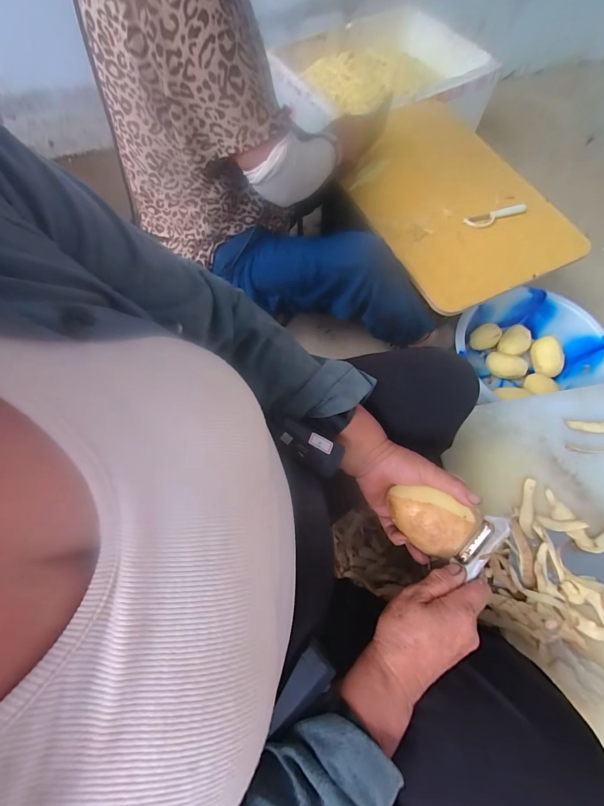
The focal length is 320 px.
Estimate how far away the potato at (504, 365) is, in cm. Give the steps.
Edges: (485, 362), (527, 370)
Real size ≈ 11.5 cm
Apparent size = √((527 − 485)² + (370 − 362)²) = 43 px
Distance from the camera = focal length × real size / apparent size = 320 × 11.5 / 43 = 85.6 cm
